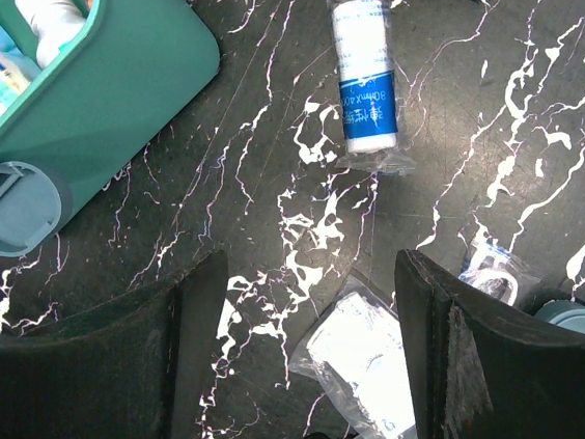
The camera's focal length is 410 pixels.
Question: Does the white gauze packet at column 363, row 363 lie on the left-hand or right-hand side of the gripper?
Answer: Should be right.

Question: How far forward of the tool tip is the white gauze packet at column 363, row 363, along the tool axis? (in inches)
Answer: About 0.3 inches, forward only.

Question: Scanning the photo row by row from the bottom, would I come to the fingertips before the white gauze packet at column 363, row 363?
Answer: No.

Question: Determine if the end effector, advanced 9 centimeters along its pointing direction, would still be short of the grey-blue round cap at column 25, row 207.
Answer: no

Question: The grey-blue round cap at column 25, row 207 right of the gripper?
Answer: no

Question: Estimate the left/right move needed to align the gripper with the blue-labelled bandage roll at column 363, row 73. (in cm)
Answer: About 2.7 centimeters to the right.

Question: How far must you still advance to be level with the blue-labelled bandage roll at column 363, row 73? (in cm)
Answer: That'd be 12.0 centimeters.

